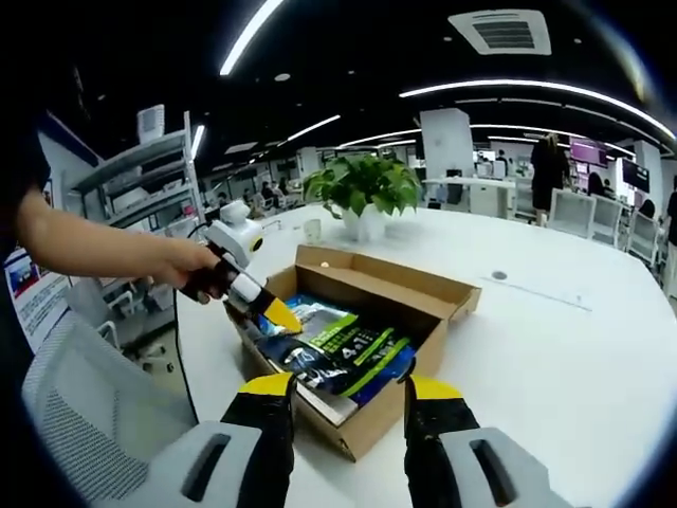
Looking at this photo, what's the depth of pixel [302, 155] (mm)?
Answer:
approx. 5622 mm
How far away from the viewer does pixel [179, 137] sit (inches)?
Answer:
approx. 52.9 in
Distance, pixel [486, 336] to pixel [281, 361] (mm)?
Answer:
approx. 288 mm
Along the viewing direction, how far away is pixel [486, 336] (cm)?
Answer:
approx. 28.5 cm
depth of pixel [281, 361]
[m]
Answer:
approx. 0.219 m
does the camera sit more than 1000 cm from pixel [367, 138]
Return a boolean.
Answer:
false
